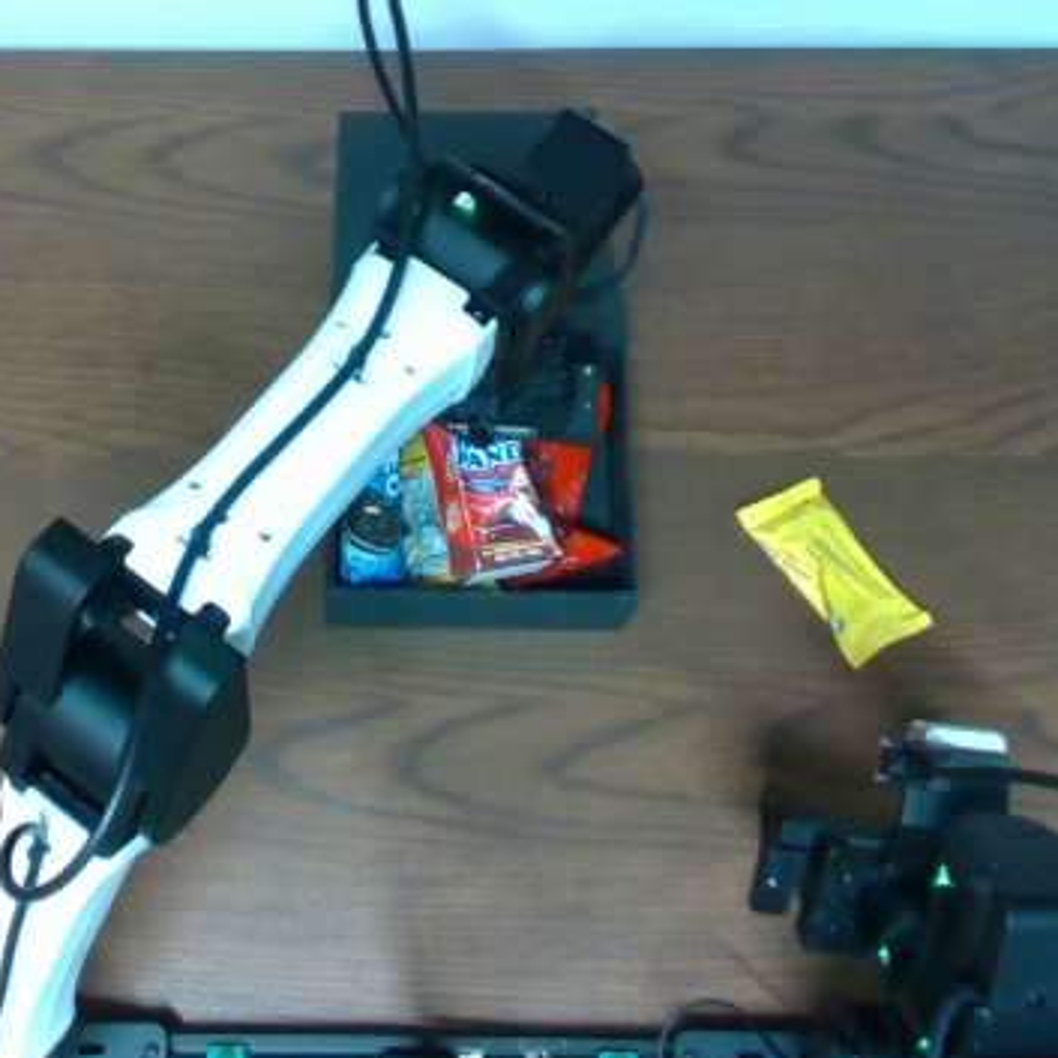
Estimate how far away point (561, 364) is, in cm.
74.6
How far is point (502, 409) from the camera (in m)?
0.74
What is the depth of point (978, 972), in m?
0.59
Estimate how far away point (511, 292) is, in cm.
55.8
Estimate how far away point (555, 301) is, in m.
0.60
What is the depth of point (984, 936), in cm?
58.3
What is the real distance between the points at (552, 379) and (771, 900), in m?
0.31
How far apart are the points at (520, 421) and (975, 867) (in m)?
0.31
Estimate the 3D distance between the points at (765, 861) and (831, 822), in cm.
4.1
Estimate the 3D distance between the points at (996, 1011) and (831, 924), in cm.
13.8
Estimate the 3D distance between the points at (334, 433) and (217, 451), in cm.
4.6
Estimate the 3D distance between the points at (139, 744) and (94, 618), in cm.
7.4
